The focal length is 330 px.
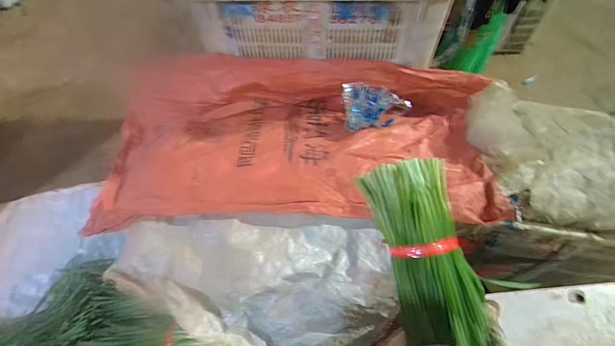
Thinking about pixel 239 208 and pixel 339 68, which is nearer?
pixel 239 208

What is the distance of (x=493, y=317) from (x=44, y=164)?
1.829m

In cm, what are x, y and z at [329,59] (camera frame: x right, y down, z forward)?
(5.7, -29.2, 85.9)

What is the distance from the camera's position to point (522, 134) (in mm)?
767

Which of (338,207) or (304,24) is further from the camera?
(304,24)

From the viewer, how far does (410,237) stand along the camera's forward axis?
366 mm

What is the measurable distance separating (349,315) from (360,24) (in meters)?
0.635

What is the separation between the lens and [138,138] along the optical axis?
923 millimetres

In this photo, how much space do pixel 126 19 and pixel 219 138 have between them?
164.2 centimetres

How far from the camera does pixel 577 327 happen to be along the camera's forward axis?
658 millimetres

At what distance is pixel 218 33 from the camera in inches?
32.91

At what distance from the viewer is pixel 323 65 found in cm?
85.8

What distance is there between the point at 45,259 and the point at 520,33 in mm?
2171

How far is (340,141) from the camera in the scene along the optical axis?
0.780 metres

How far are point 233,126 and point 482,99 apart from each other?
0.630 m

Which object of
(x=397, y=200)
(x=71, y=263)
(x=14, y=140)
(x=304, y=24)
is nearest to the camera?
(x=397, y=200)

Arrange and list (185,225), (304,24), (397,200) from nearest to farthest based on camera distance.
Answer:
(397,200) < (185,225) < (304,24)

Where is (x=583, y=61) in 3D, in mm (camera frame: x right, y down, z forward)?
(973, -394, 1177)

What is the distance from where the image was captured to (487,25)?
95.3 centimetres

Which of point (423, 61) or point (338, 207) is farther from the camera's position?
point (423, 61)

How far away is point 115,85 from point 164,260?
128.6 centimetres

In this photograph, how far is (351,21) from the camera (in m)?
0.773

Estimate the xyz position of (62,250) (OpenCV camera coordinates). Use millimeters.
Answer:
(-797, 253, 1085)
